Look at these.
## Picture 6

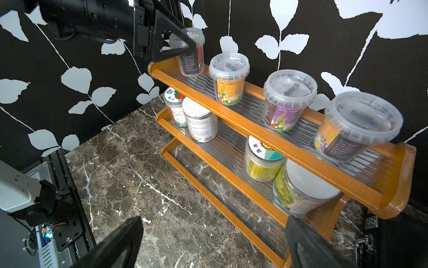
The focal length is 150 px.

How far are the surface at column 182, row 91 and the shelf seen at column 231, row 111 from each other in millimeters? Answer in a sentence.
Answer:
It comes to 124 millimetres.
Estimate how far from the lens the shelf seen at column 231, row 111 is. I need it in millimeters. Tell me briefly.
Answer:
275 millimetres.
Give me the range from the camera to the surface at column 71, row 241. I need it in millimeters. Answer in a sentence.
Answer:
That's 437 millimetres.
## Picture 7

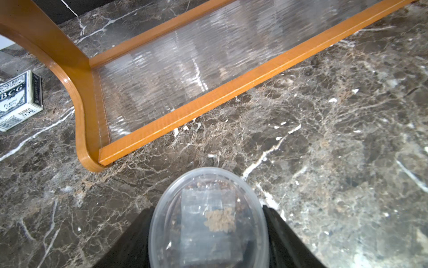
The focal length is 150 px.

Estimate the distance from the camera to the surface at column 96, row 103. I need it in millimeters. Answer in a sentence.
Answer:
The depth is 211 millimetres.
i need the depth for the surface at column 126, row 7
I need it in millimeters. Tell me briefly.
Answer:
Maybe 349 millimetres.
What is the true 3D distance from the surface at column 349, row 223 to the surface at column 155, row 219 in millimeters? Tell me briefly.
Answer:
About 160 millimetres, straight-line.
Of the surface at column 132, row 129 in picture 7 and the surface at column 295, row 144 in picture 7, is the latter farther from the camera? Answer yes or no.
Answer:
no
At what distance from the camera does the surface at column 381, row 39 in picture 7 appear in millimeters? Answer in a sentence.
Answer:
That's 199 millimetres.
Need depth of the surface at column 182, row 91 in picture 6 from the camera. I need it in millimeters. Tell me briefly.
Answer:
327 millimetres, roughly.
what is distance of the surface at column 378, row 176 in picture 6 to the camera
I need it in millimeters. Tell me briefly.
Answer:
Close to 193 millimetres.
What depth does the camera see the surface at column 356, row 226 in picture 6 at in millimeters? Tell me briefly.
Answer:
Somewhere near 405 millimetres.
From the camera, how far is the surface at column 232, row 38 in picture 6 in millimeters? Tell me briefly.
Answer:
Roughly 584 millimetres from the viewpoint.
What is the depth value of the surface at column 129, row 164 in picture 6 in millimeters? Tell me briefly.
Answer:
About 580 millimetres.
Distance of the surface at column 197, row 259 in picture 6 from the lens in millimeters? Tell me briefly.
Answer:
About 395 millimetres.
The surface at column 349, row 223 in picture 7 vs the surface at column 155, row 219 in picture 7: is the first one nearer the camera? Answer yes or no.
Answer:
no
